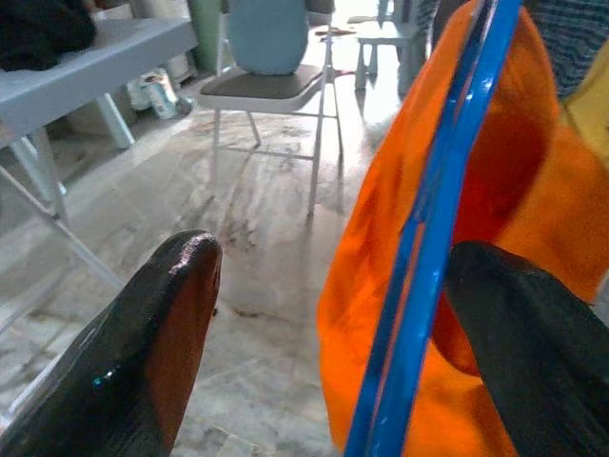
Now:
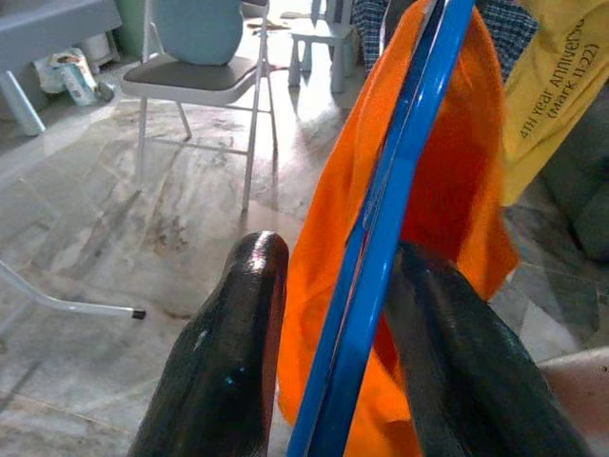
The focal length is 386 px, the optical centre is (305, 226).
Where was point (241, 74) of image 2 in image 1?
[307, 81]
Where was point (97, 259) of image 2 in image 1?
hidden
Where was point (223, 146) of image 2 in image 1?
[290, 152]
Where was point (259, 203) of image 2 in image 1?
[324, 207]
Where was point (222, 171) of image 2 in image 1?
[289, 176]
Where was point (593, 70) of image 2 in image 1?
out of view
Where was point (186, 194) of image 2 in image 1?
[256, 199]
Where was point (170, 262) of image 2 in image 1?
[240, 263]
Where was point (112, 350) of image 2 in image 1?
hidden
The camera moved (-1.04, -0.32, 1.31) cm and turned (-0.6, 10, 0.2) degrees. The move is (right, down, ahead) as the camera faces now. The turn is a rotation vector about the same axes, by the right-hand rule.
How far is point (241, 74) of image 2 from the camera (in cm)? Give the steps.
Match in image 1: (307, 81)
Lens distortion: small
With the camera's turn undone = (307, 81) rotated by (0.6, -10, -0.2) degrees = (238, 74)
Parallax in x = 238 - 241 = -3 px, too small to triangulate
Depth by eye ≈ 122.1 cm
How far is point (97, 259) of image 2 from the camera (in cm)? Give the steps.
Match in image 1: hidden, so can't triangulate
Depth by eye ≈ 114.7 cm
